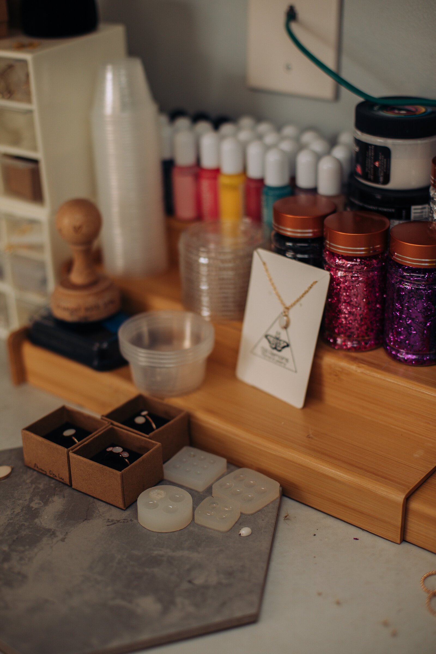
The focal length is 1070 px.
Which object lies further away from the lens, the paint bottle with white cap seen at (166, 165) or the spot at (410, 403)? The paint bottle with white cap seen at (166, 165)
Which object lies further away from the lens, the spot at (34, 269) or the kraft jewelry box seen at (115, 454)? The spot at (34, 269)
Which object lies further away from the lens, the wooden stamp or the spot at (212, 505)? The wooden stamp
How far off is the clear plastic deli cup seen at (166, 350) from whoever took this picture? 695 mm
